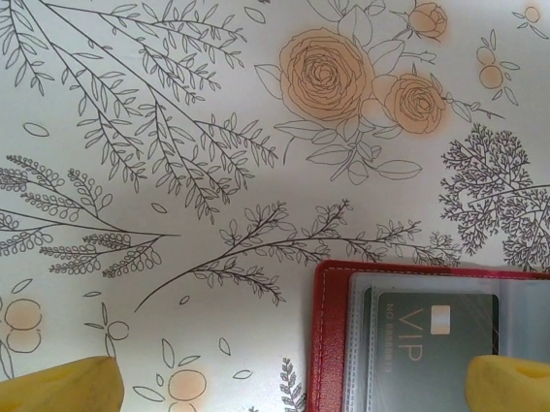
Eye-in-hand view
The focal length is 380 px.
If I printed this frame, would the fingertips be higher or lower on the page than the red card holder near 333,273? The fingertips are lower in the frame.
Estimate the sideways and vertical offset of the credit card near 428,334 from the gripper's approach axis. The gripper should go 4.7 cm right and 2.7 cm down.
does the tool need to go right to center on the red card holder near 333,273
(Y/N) Y
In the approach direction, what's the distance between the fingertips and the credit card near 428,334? Close to 4.5 cm.
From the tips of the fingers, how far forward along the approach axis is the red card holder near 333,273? About 5.5 cm along the axis.
